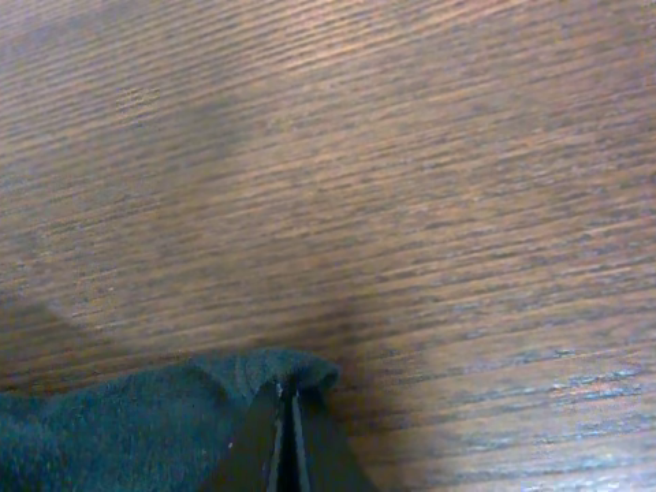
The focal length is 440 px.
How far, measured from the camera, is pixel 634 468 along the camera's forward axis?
0.092 metres

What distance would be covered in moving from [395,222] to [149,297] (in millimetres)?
66

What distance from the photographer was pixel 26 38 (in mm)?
135

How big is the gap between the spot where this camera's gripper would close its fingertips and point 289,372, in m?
0.008

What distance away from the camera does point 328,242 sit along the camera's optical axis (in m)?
0.109

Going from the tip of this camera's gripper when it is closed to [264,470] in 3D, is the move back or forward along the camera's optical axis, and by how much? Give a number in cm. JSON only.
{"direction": "back", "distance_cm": 3.6}

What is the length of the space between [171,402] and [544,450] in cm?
8.2

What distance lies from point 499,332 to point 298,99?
0.076 metres

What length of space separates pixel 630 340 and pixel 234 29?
0.408ft

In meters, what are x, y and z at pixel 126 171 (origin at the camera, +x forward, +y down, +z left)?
(0.121, -0.021, 0.057)

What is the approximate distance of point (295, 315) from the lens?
0.107 meters

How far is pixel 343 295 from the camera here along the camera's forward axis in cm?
10.6

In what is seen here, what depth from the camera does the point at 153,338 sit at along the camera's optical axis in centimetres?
11.0

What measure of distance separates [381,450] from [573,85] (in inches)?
3.74

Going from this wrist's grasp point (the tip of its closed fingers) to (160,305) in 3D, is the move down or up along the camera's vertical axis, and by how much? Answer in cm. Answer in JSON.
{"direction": "up", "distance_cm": 1.9}

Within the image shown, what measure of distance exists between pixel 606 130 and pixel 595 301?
0.039 m

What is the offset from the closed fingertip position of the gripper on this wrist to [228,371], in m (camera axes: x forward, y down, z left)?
(0.009, -0.005, 0.014)

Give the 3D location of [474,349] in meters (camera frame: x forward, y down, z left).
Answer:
(0.100, 0.023, -0.032)

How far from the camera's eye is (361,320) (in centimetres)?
10.4

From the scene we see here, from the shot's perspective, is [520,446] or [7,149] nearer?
[520,446]

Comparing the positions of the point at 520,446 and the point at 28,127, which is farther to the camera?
the point at 28,127

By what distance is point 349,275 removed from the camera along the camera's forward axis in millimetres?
107

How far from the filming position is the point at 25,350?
4.49 inches

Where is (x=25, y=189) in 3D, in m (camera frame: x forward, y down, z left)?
(0.124, -0.017, 0.091)
